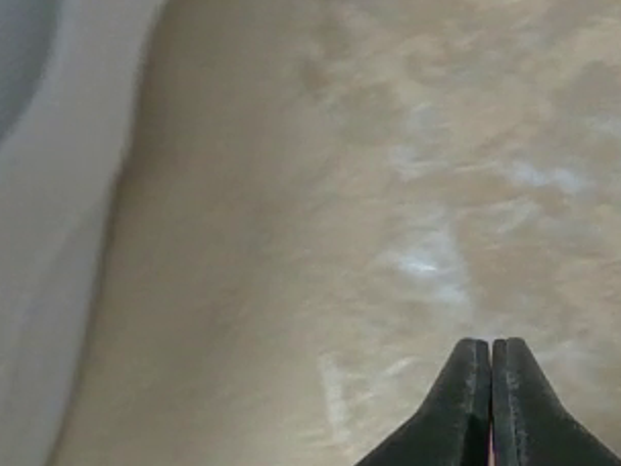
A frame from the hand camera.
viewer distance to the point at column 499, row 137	0.22 meters.
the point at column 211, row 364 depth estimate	0.22 meters.
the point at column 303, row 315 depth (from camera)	0.21 meters.
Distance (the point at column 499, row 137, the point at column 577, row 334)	0.05 meters.
